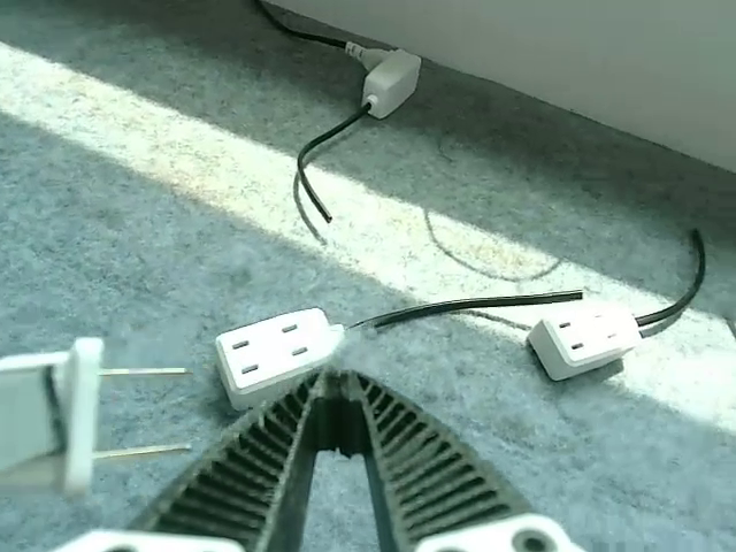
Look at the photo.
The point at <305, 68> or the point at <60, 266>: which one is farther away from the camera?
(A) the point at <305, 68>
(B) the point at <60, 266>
A
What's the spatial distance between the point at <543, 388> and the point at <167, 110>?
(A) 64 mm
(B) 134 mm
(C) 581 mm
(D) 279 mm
D
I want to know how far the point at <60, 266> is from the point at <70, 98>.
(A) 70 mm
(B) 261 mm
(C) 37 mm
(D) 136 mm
D
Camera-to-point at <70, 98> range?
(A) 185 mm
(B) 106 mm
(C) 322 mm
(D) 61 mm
C
